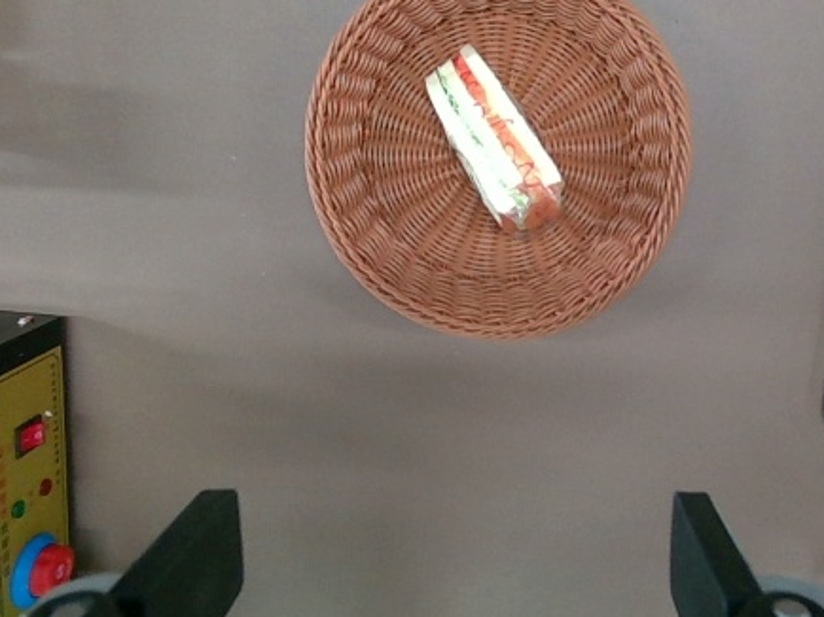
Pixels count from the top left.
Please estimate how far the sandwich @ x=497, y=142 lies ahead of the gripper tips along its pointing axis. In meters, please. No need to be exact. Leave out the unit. 0.37
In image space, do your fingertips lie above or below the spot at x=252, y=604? above
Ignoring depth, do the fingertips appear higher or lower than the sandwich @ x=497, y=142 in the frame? lower
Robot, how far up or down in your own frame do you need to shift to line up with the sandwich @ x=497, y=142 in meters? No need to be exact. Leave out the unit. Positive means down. -0.08
